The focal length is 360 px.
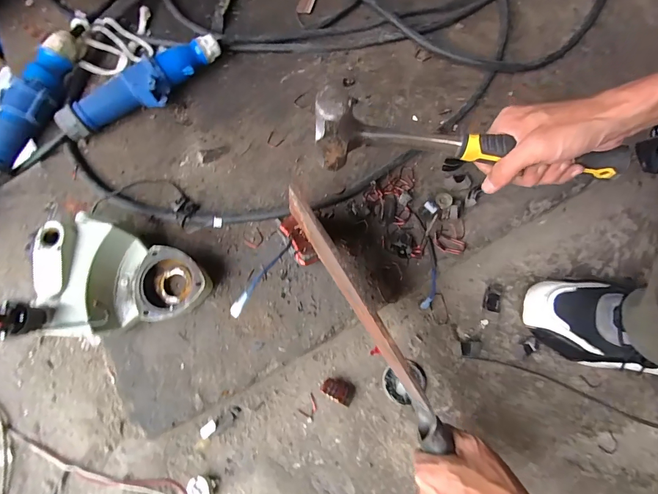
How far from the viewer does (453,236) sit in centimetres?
44.7

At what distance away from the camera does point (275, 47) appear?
555 millimetres

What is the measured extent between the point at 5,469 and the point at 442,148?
61.5 centimetres

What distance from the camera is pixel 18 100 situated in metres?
0.487

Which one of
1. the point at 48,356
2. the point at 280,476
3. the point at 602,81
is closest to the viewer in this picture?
the point at 280,476

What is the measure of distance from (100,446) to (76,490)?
4.9 centimetres

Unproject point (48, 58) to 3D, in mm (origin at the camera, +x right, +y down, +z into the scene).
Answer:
(-397, -266, 505)

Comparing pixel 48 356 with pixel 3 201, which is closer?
pixel 48 356

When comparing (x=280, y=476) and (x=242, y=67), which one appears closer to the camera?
(x=280, y=476)

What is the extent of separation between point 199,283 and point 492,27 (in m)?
0.581

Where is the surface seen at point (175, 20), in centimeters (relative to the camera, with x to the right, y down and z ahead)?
(-25.3, -37.3, 58.7)

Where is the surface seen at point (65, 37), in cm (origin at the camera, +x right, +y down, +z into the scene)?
(-38.3, -30.4, 51.8)

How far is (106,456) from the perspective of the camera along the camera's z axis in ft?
1.374

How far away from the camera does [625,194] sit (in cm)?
51.7

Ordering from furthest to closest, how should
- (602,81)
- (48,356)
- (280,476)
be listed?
1. (602,81)
2. (48,356)
3. (280,476)

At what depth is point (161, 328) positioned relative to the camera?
1.379 ft

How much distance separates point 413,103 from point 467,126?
0.275ft

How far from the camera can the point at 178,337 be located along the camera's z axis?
0.419 meters

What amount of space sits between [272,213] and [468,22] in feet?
1.458

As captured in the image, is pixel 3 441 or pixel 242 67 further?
pixel 242 67

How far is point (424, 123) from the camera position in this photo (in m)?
0.513

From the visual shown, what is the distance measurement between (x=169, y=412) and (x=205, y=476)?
9.1 centimetres

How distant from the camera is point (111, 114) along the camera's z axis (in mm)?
500
